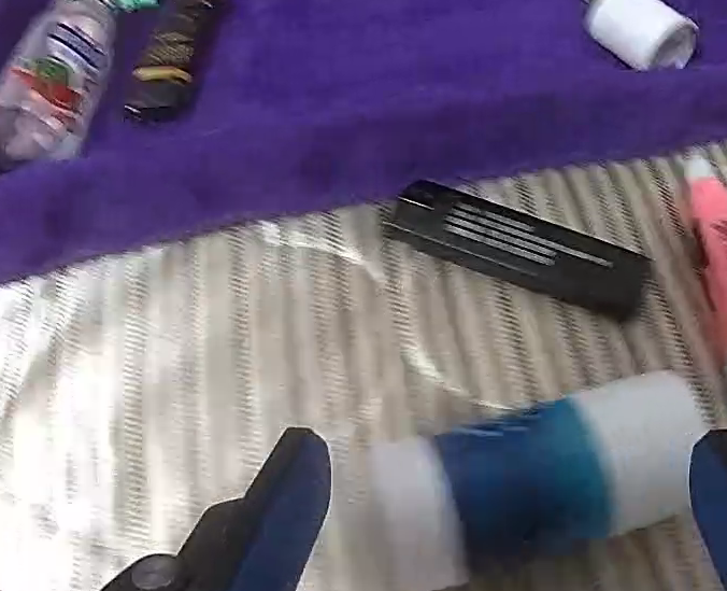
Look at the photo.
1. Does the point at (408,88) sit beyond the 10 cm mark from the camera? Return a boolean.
true
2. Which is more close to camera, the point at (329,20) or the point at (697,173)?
the point at (697,173)
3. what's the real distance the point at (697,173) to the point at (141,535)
approx. 20.6 cm
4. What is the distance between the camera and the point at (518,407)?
approx. 17.2 cm
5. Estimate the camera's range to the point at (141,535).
approx. 16.5 cm
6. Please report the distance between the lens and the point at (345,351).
approx. 18.7 cm
